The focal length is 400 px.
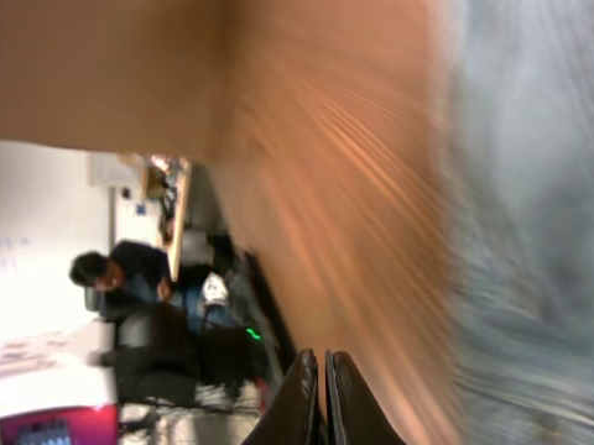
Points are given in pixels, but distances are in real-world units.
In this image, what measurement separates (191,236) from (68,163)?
2.498 ft

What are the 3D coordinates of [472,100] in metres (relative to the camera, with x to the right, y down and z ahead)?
(0.091, -0.063, 0.201)

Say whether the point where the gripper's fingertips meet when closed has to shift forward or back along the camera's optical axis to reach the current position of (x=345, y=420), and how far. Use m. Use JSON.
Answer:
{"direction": "back", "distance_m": 0.034}

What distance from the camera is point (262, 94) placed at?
20.67 inches

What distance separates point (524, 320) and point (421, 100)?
13.8cm

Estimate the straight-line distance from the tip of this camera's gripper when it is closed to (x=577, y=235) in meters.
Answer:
0.121

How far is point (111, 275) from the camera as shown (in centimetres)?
223.8

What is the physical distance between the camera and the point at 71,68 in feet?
2.368

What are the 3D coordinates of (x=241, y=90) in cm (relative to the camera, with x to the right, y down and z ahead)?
(-8.3, -20.3, 62.5)

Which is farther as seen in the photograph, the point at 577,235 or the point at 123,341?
the point at 123,341

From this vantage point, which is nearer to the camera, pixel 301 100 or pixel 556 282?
pixel 556 282

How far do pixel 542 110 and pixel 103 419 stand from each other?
1668mm

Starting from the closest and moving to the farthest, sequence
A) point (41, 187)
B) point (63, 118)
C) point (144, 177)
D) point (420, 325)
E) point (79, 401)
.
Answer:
1. point (420, 325)
2. point (79, 401)
3. point (63, 118)
4. point (144, 177)
5. point (41, 187)

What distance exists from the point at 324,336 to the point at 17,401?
24.3cm

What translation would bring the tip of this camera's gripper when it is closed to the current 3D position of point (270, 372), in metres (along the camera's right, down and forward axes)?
(-0.033, 0.111, 0.298)

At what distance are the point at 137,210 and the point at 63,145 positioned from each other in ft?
5.749

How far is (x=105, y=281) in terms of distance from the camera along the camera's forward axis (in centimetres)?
221.4

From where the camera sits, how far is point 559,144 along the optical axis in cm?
15.7

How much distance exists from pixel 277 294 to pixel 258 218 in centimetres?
12.0

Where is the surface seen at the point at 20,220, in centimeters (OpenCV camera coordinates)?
(-153.7, -1.1, 236.1)

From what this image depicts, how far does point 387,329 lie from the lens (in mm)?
265

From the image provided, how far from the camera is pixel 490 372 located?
7.37 inches

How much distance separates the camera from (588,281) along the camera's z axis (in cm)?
14.5

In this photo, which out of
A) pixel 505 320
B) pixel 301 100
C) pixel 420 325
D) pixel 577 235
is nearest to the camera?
pixel 577 235

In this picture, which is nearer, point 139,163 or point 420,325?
point 420,325

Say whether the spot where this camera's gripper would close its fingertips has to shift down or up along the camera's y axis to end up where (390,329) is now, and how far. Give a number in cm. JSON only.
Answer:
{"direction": "down", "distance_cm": 3.7}

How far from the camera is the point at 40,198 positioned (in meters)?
2.338
